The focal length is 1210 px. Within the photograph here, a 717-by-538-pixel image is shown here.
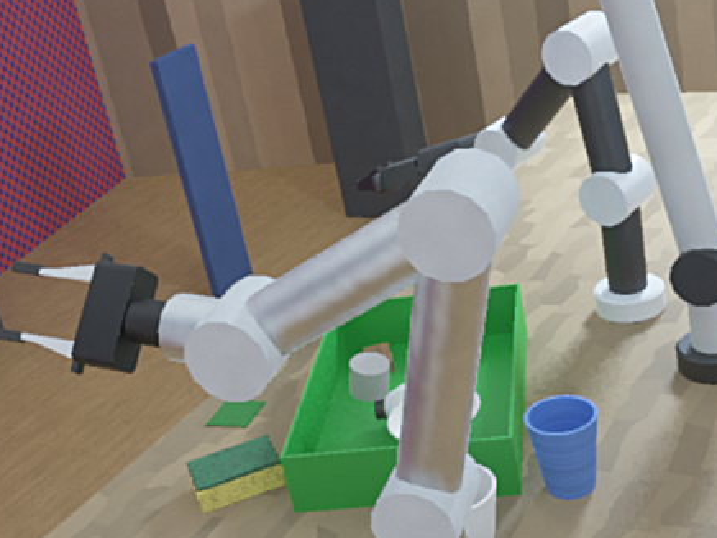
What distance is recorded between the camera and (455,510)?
40.95 inches

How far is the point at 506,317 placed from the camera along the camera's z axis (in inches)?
65.07

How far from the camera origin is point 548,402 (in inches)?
51.92

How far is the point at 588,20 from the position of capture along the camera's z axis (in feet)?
4.97

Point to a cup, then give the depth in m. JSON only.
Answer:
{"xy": [565, 451], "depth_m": 1.263}

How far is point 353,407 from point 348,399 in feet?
0.08

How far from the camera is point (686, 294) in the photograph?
141.4cm

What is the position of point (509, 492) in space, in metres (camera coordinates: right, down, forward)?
(0.166, 0.246, 1.324)

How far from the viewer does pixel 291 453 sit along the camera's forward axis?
4.523ft

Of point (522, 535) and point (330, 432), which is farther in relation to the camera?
point (330, 432)

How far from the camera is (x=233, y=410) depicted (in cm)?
161.6

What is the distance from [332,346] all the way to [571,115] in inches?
41.28

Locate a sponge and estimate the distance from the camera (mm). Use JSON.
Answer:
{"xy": [237, 473], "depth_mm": 1409}

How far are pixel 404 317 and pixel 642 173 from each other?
0.38 m

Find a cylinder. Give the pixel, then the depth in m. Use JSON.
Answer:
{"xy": [369, 376], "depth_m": 1.462}

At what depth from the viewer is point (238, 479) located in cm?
140.9

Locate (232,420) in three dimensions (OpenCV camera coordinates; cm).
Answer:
(-16.6, 20.0, 159.3)

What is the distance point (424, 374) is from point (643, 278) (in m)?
0.72

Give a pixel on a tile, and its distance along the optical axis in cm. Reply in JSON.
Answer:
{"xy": [237, 414], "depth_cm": 160.6}
